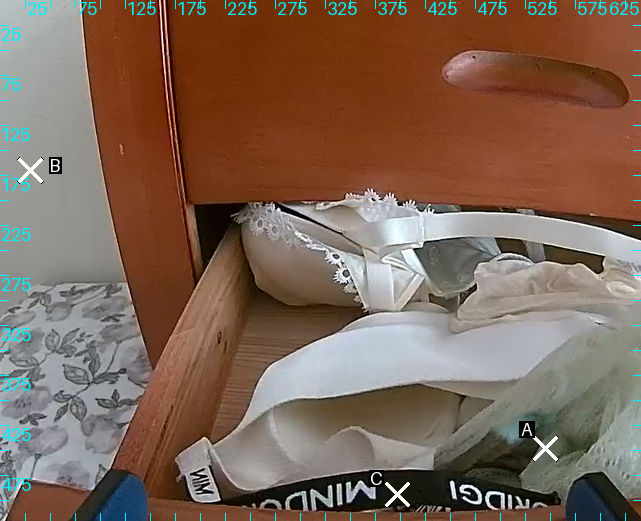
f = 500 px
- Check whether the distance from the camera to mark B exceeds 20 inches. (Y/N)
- Y
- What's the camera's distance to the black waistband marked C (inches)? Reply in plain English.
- 4.5 inches, roughly.
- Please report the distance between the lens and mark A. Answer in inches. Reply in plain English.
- Around 5.3 inches.
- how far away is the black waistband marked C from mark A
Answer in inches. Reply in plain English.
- approx 2.2 inches
